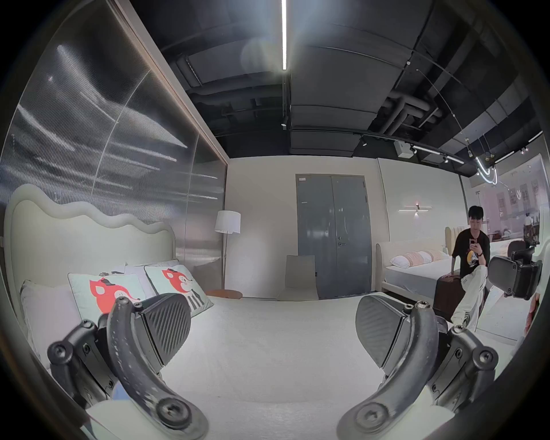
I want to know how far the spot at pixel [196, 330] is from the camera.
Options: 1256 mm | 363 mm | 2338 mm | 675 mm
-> 675 mm
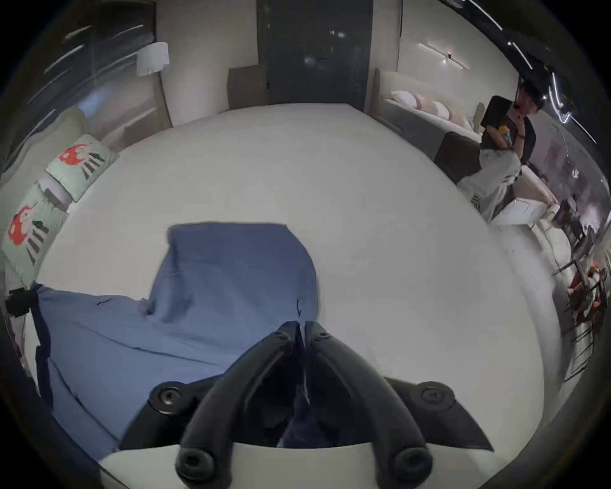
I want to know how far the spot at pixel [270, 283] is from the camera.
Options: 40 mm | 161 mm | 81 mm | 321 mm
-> 161 mm
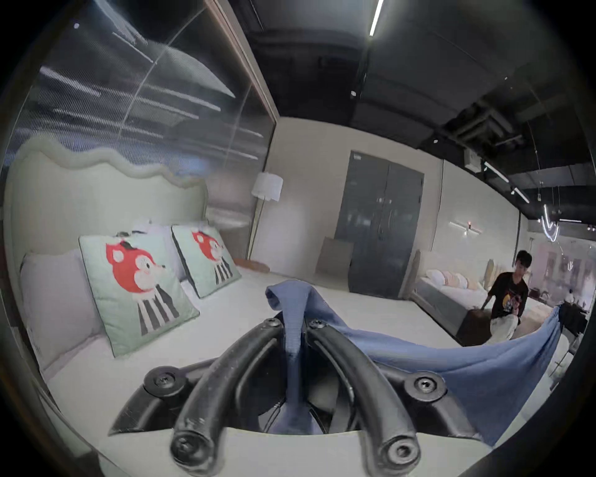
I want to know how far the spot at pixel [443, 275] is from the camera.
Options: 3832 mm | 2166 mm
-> 2166 mm
